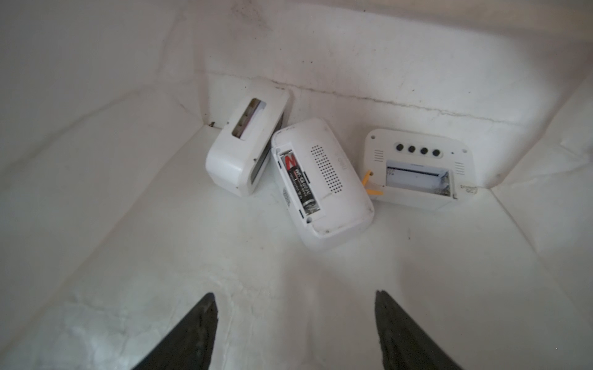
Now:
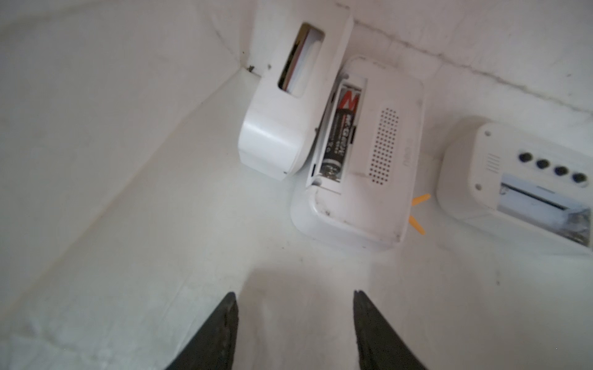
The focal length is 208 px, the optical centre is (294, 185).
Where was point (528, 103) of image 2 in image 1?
[398, 112]
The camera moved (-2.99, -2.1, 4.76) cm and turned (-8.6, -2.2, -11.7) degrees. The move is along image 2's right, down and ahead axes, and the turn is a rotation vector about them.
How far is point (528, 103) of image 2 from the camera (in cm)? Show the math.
Match in image 1: (398, 112)
Lens distortion: small
Without the rotation = (398, 112) rotated by (8.6, 2.2, 11.7) degrees = (432, 99)
Shift in x = 432 - 528 = -96 px
Pixels from centre = 432 - 294 = 138 px
Depth = (focal length * move right - pixels from centre * move ahead) / shift = (208 * (-2.99) - 138 * 4.76) / (-96) = (-621.92 - 656.88) / (-96) = -1278.8 / (-96) = 13.3 cm
